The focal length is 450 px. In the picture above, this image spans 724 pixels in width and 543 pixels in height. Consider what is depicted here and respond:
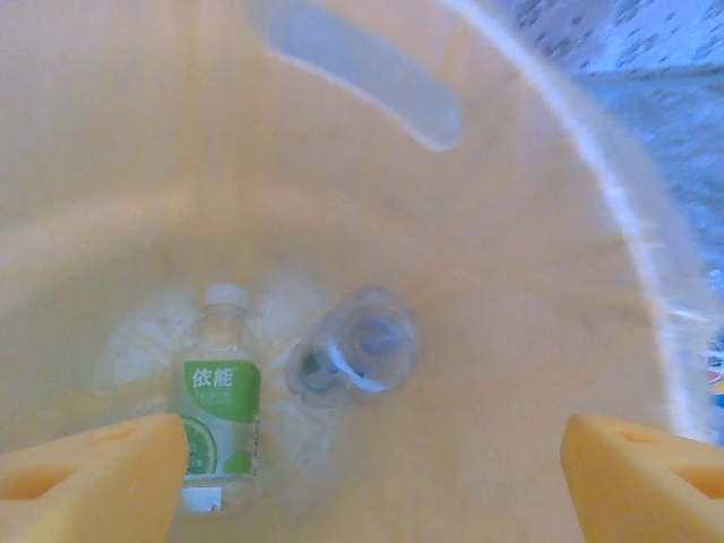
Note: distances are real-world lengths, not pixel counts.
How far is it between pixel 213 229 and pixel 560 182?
21.5 centimetres

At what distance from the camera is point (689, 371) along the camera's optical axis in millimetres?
104

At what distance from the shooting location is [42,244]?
0.22 m

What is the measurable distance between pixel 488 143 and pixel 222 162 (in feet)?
0.46

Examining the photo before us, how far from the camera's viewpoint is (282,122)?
0.651ft

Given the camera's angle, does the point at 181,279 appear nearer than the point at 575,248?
No

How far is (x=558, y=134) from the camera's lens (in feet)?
0.40

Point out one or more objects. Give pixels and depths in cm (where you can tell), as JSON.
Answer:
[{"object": "green-labelled bottle", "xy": [221, 402]}, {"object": "bin", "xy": [475, 226], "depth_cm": 16.9}, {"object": "clear bottle seen end-on", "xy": [356, 356]}]

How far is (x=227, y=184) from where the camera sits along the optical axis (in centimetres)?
24.1

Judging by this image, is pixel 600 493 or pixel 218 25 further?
pixel 218 25

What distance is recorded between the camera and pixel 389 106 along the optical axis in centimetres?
16.8

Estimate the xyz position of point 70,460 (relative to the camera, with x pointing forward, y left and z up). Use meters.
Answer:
(0.070, 0.047, -0.030)

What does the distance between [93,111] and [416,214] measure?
0.460 feet

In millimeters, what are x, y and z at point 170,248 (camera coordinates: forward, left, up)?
(281, 125, 15)

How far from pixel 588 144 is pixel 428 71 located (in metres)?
0.06

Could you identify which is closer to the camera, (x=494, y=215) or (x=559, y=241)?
(x=559, y=241)

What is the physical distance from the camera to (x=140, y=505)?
0.08 m

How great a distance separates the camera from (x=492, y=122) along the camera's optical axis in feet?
0.45
